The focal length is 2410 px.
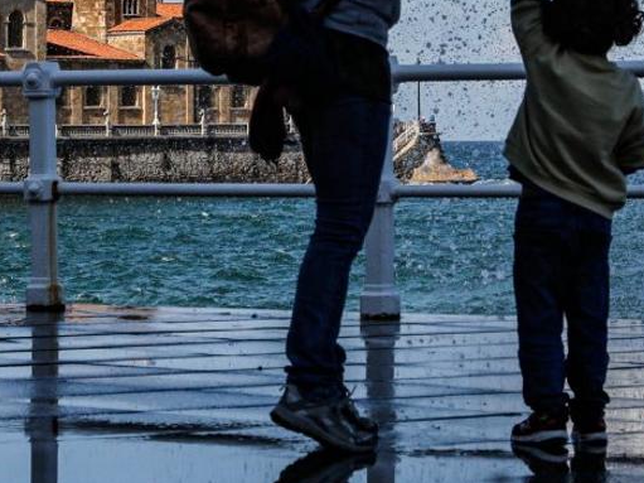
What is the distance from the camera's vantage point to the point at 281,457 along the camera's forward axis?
16.5 ft

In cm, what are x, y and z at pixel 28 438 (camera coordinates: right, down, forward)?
(-65, 43, 535)

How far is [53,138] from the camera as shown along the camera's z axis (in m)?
9.53

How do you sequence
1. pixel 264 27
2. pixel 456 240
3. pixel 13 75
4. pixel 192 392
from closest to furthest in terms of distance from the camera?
pixel 264 27 → pixel 192 392 → pixel 13 75 → pixel 456 240

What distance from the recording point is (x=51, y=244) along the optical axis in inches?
389

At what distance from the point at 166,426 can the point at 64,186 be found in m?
4.49

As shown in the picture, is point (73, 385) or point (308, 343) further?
point (73, 385)

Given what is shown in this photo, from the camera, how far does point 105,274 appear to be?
50146 millimetres

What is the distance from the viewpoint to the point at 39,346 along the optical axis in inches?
313

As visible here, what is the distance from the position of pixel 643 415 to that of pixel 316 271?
988mm

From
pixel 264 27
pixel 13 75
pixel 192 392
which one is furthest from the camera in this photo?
pixel 13 75

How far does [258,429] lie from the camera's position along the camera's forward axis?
18.1 ft

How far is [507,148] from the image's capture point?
18.4 ft

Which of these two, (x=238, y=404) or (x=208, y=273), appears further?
(x=208, y=273)

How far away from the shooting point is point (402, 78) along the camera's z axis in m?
9.01

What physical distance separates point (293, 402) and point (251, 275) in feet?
145

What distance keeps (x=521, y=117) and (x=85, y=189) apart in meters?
4.43

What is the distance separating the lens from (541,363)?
5.32 metres

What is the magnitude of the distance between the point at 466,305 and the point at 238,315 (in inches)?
982

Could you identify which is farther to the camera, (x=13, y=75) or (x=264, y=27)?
(x=13, y=75)

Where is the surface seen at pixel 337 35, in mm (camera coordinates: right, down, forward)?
(33, -445, 5210)

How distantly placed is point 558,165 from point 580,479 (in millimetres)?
1044

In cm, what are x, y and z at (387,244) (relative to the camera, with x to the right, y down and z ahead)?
(25, 1, 921)
